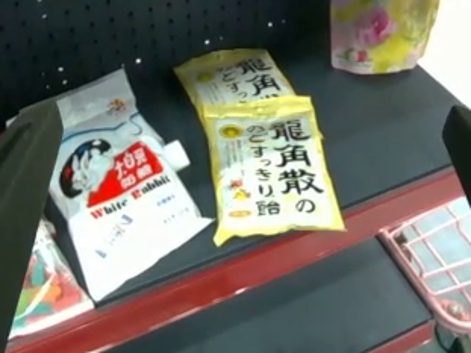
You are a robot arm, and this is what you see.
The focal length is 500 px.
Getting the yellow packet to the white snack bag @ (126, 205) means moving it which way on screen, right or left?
left
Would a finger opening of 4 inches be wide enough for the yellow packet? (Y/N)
N
